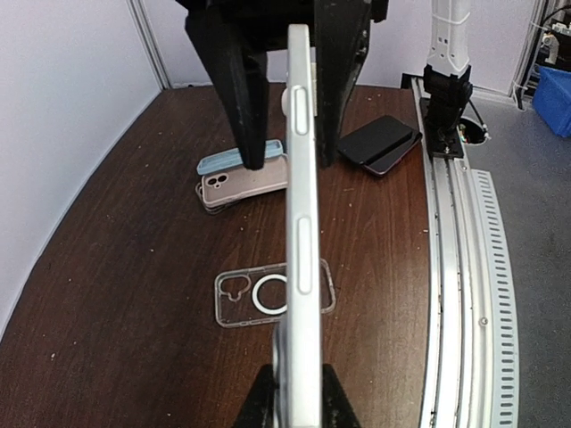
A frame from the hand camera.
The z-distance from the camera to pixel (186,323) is 366 mm.
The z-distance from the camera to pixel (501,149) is 489 mm.
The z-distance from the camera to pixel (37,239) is 477 mm.
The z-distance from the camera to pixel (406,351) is 315 mm.
